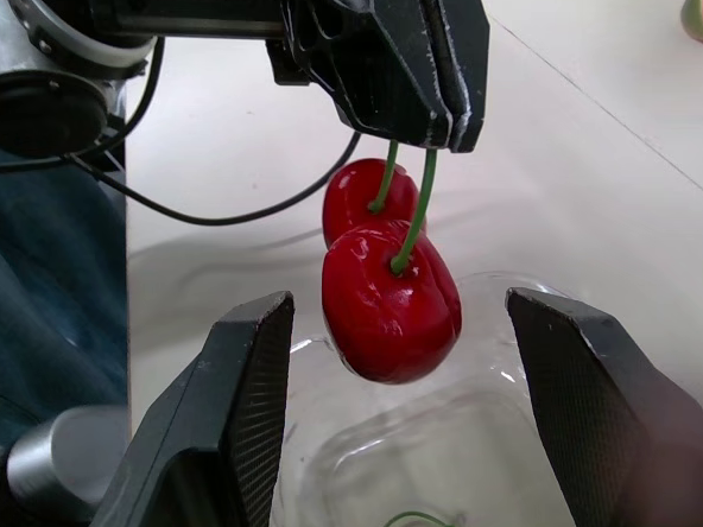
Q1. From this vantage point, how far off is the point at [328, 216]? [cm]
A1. 11.3

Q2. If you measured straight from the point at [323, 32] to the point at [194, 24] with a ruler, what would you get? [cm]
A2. 4.9

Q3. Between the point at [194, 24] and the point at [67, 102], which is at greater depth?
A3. point at [67, 102]

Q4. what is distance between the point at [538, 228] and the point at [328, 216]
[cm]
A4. 22.1

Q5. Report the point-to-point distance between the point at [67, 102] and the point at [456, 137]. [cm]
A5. 23.4

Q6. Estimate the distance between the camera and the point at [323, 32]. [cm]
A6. 8.5

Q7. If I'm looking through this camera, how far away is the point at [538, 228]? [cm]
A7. 29.5

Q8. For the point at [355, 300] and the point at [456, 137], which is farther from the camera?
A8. point at [355, 300]

